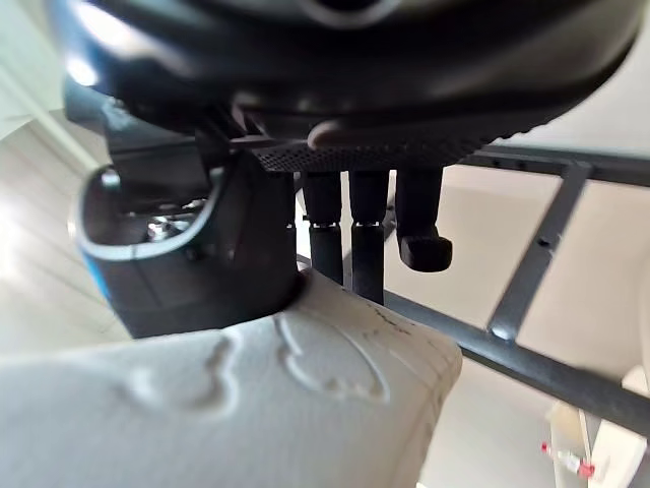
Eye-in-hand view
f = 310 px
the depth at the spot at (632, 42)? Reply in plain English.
The depth of the spot at (632, 42) is 47 millimeters.
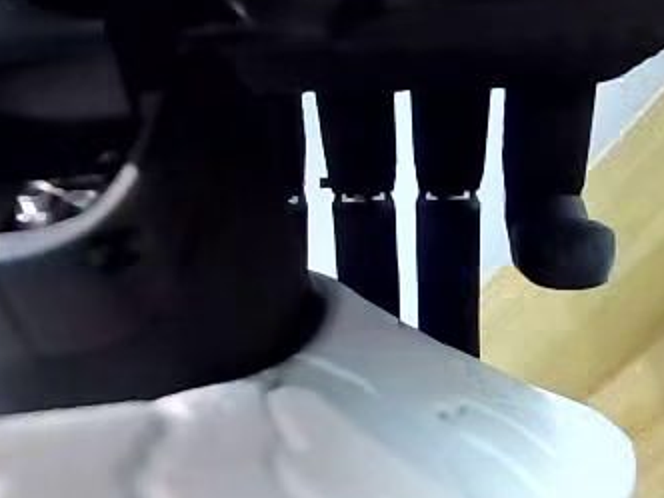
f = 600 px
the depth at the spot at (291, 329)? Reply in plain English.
The depth of the spot at (291, 329) is 71 millimeters.
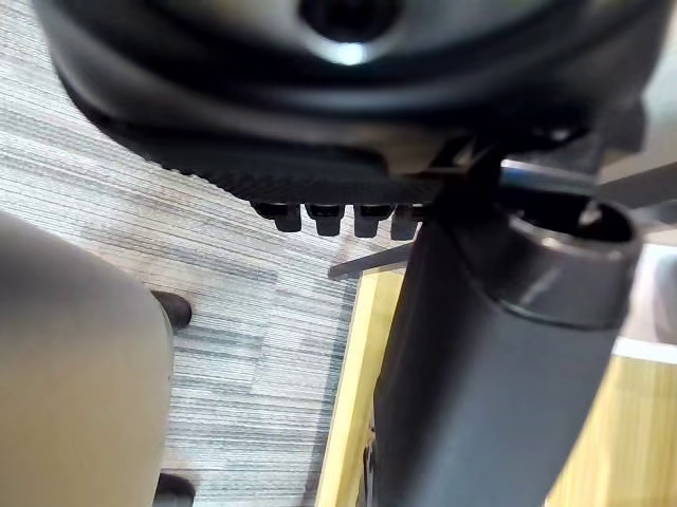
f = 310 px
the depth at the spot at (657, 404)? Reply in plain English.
The depth of the spot at (657, 404) is 243 millimeters.
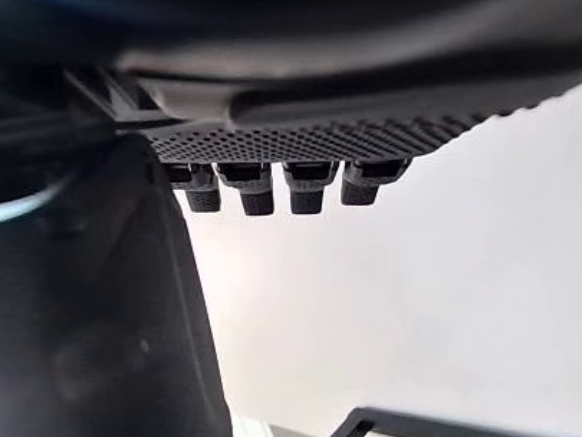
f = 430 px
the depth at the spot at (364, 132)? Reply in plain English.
The depth of the spot at (364, 132) is 64 millimeters.
